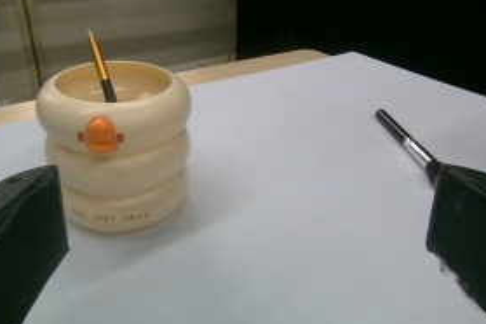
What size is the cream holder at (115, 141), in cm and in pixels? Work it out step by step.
True size ≈ 12.6 cm
Opposite edges: (114, 61), (114, 230)
Apparent size = 230 − 61 = 169 px
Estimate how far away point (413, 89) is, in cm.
53.3
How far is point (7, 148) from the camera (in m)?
0.357
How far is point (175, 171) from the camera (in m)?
0.267
